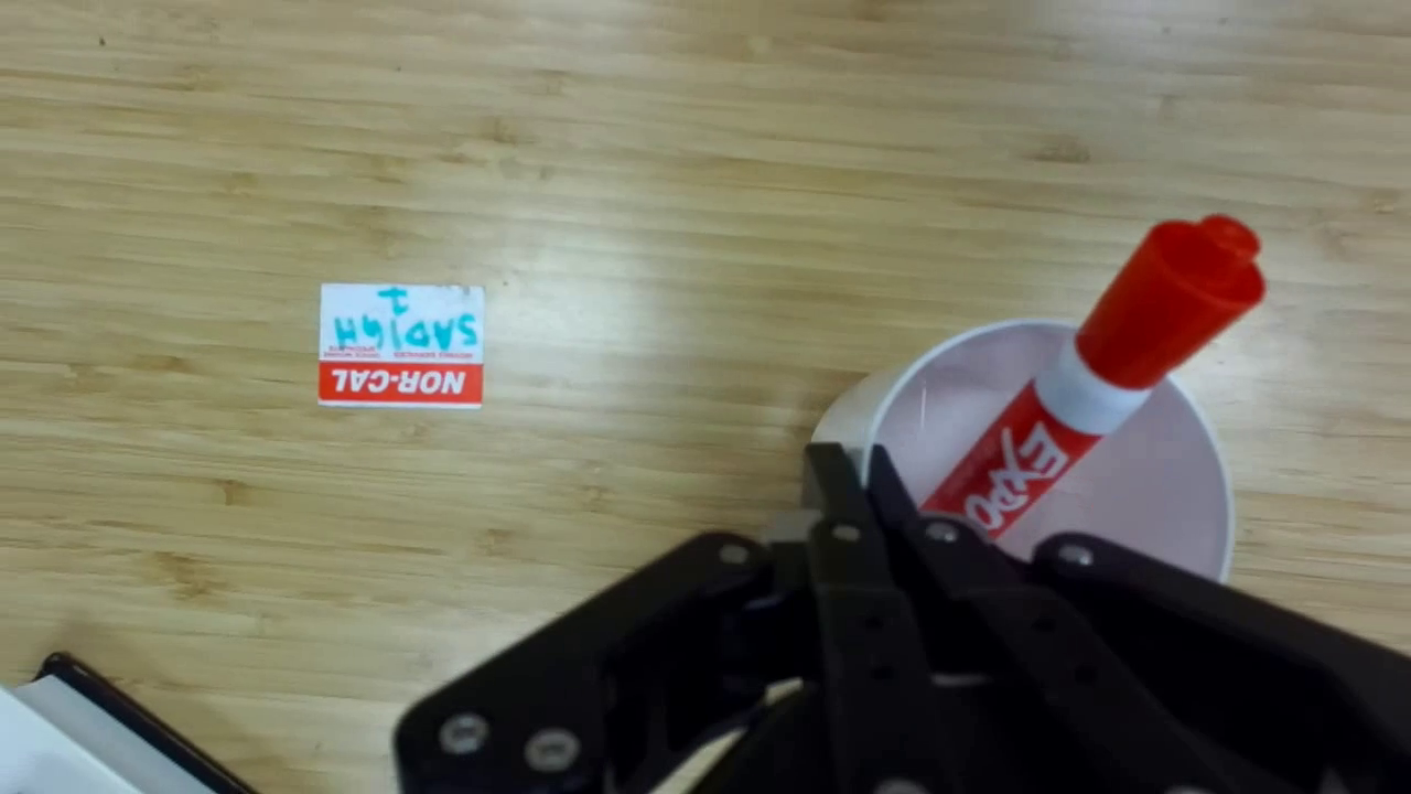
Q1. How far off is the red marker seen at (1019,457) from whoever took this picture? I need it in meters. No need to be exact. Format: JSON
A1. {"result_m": 0.16}

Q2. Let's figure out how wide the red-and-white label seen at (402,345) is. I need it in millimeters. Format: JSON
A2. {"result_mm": 50}

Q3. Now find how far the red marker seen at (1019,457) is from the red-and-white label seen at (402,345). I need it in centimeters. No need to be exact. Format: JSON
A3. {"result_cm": 18}

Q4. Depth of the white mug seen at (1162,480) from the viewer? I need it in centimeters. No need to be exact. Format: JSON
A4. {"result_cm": 19}

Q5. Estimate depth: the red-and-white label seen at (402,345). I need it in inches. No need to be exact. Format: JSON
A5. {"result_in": 10}

